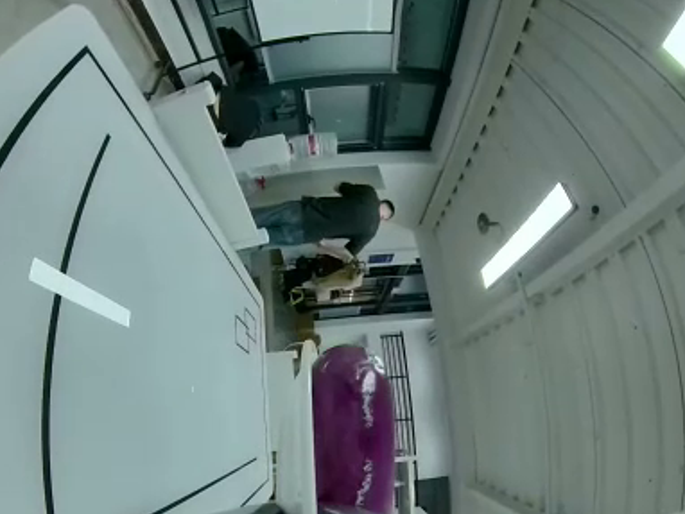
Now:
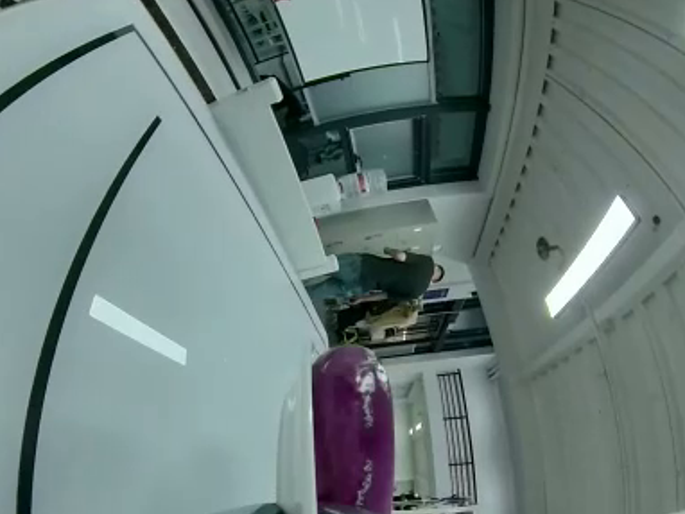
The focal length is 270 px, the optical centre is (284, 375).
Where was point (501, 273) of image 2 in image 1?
[443, 242]
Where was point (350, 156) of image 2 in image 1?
[304, 116]
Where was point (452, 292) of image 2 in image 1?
[397, 258]
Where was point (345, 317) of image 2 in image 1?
[291, 278]
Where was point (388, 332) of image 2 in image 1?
[333, 293]
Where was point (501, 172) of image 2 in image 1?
[453, 146]
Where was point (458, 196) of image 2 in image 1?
[408, 164]
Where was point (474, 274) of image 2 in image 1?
[419, 242]
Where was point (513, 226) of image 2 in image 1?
[459, 199]
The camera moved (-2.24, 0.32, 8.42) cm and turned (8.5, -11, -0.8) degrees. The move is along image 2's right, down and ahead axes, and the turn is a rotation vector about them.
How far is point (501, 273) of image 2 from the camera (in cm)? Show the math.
In image 1: (443, 242)
Lens distortion: too large to triangulate
Depth ~ 290.1 cm
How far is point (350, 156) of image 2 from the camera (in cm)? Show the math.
In image 1: (304, 116)
Lens distortion: too large to triangulate
Depth ~ 236.0 cm
